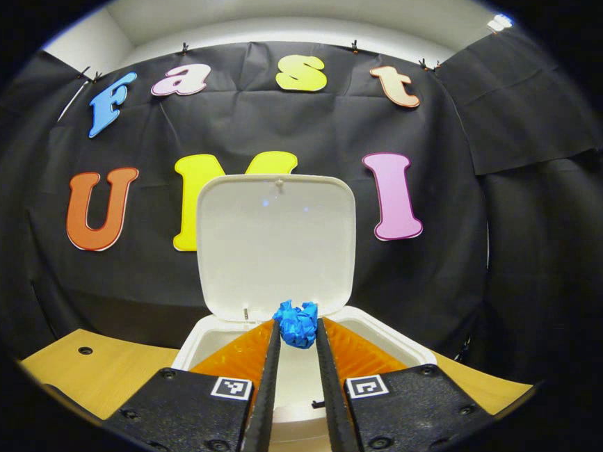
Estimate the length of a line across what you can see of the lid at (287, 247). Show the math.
Actual span ≈ 18.6 cm
Endpoints: (197, 247), (354, 247)
Apparent span = 354 - 197 = 157 px
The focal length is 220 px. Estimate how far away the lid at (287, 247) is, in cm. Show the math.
Distance from the camera = focal length · actual span / apparent span = 220 · 18.6 / 157 = 26.1 cm
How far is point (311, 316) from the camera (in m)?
0.147
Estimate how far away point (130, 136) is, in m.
0.477
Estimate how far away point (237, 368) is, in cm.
8.3
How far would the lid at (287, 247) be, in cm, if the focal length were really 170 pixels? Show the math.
Distance from the camera = focal length · actual span / apparent span = 170 · 18.6 / 157 = 20.1 cm
